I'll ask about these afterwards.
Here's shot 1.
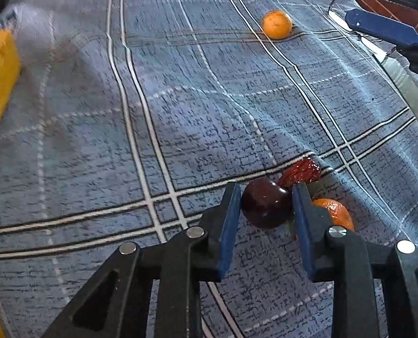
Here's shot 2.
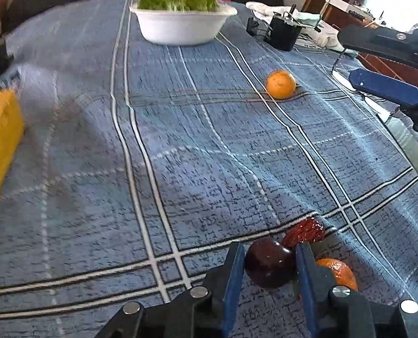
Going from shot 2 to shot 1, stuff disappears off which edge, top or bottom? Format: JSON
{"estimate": "top"}

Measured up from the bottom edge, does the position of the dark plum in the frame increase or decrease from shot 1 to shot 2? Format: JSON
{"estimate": "decrease"}

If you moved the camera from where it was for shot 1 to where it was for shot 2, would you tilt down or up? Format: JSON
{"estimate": "up"}

